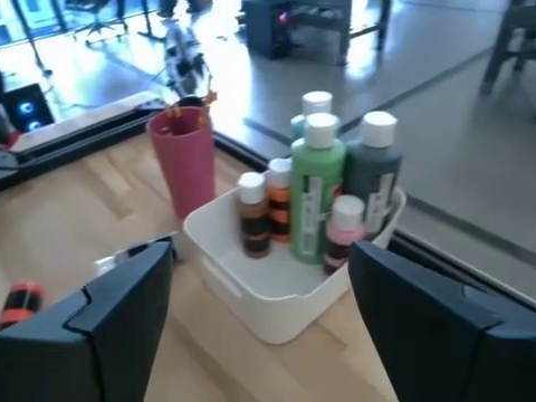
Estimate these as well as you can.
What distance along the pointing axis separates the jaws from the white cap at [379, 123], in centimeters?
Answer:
21.2 cm.
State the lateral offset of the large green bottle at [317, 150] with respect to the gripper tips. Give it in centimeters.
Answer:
Right: 6.3 cm.
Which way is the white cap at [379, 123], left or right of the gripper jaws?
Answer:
Right.
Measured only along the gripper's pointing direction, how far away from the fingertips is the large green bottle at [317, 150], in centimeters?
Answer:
22.2 cm.
